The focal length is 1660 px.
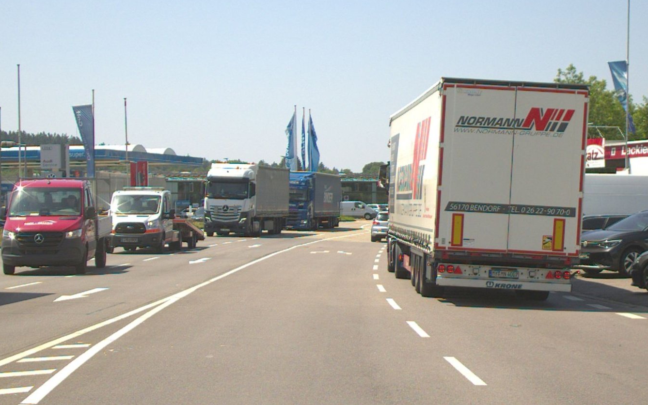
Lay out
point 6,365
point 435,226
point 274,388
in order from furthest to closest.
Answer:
point 435,226 > point 6,365 > point 274,388

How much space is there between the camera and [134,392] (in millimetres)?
14326

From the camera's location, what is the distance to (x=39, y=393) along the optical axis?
14027mm

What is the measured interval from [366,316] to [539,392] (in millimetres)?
10696

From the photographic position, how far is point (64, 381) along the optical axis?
15024 mm

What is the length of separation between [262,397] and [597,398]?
9.61ft

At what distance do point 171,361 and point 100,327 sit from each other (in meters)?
4.42

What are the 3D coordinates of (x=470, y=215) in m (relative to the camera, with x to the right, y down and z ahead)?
(2.49, 0.21, 28.18)

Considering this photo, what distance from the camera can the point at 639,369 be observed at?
17.2 meters

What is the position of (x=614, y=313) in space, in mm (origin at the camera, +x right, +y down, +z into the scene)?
(4834, 1837, 27622)

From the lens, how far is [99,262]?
39.9m

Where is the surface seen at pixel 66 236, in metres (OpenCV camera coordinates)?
(-6.11, 0.80, 39.37)

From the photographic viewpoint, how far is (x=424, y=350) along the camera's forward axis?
63.8 ft

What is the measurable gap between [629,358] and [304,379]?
14.9 ft

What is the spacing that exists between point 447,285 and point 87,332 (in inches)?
445

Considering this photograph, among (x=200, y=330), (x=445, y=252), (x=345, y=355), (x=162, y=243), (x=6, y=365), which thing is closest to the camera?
(x=6, y=365)

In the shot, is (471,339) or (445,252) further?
(445,252)

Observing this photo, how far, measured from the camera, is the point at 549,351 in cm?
1944

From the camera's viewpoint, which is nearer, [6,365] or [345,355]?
[6,365]

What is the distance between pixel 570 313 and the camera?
27.4 metres

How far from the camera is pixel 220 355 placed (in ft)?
59.4

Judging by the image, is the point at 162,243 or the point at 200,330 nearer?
the point at 200,330

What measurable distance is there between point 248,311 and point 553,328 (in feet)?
17.3
